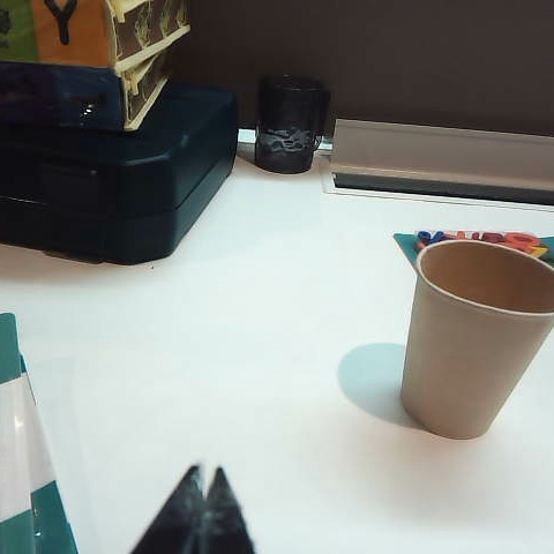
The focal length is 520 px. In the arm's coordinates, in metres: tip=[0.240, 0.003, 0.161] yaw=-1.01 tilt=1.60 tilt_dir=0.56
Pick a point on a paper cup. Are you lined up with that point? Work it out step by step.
Paper cup: pixel (459, 366)
Spot straight below the gripper: below the picture
Offset right in the picture: about 0.114 m
Offset up in the picture: about 0.152 m
Picture right, in the arm's axes = (cos(yaw), sin(yaw)) = (cos(-1.01), sin(-1.01)) = (0.532, -0.847)
Picture up, in the arm's axes = (-sin(yaw), cos(yaw)) = (0.847, 0.532)
Move = offset right * picture right + offset up * picture up = 0.114 * (0.532, -0.847) + 0.152 * (0.847, 0.532) = (0.189, -0.016) m
Target = tip + move = (0.240, 0.003) + (0.189, -0.016) = (0.429, -0.013) m
Distance to move = sqrt(0.189^2 + (-0.016)^2) = 0.190 m
Lined up (within 0.02 m)? 0.190 >= 0.02, so no
